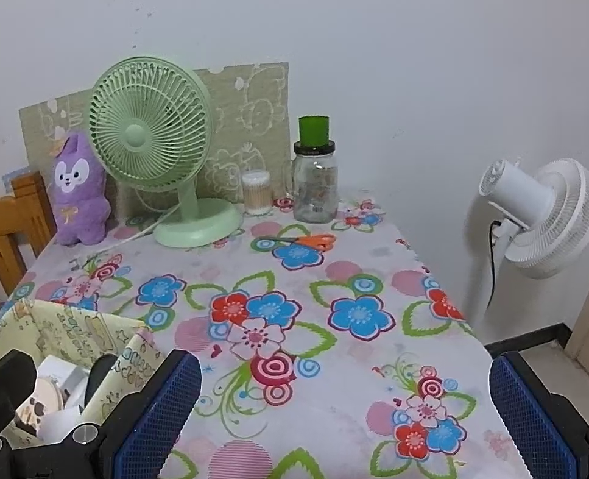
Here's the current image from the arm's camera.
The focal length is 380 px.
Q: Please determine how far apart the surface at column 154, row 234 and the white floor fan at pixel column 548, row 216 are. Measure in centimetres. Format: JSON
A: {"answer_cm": 79.1}
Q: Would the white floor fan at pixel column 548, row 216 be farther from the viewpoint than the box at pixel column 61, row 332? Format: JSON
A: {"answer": true}
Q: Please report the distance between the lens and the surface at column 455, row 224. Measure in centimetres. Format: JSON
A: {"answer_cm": 88.8}
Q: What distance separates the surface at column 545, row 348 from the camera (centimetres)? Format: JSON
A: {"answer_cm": 121.7}
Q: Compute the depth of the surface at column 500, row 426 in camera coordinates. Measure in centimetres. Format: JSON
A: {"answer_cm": 28.5}
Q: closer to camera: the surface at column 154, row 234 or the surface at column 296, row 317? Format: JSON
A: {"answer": "surface at column 296, row 317"}
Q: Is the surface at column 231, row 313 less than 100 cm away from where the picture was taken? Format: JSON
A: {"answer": true}
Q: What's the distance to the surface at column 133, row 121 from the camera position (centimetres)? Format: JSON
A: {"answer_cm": 48.4}
